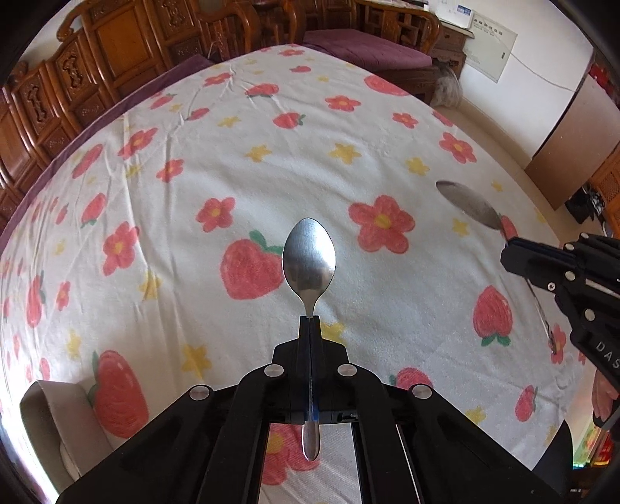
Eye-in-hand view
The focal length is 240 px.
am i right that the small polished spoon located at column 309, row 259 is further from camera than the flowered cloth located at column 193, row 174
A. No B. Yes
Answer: A.
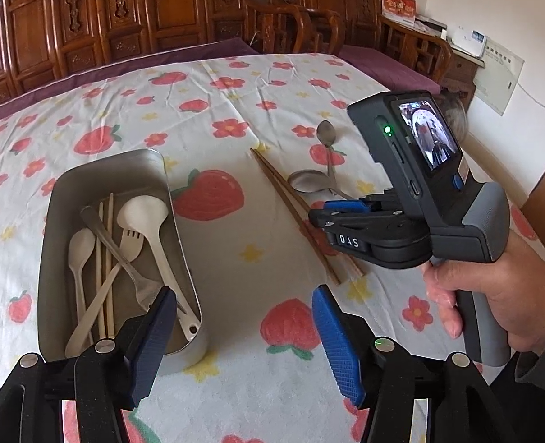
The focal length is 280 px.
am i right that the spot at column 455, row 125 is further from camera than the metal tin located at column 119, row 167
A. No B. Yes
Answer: B.
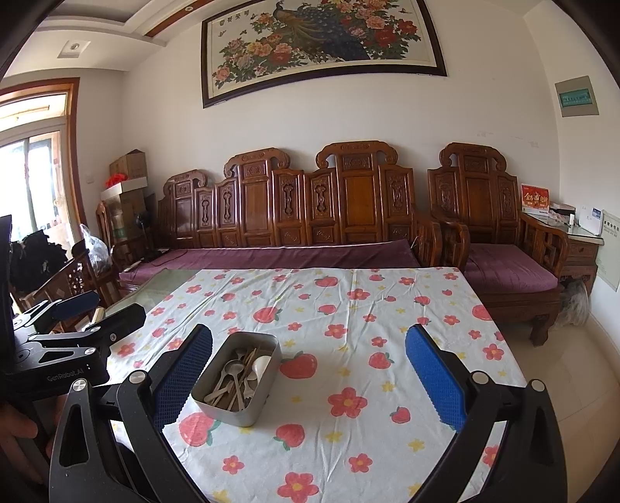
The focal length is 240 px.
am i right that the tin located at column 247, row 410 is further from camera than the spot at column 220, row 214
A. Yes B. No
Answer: B.
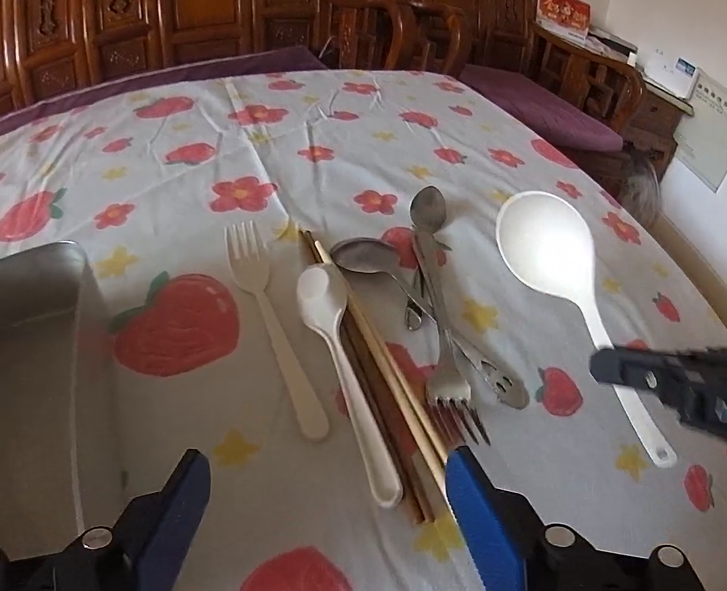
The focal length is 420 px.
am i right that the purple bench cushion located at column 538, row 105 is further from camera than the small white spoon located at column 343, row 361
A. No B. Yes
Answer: B.
